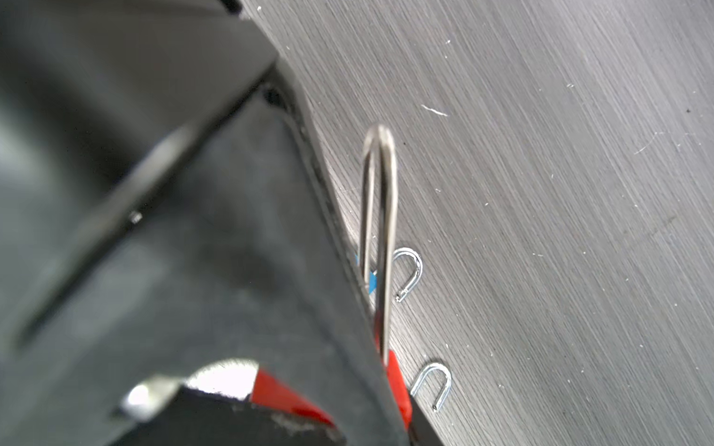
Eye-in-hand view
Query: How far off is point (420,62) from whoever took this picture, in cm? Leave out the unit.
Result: 26.9
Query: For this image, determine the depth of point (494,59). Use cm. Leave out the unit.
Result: 28.2
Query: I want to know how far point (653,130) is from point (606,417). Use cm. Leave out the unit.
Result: 23.5
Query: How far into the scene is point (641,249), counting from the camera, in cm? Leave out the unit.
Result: 29.6
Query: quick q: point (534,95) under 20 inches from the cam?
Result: Yes.
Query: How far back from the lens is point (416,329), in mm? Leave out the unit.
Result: 255
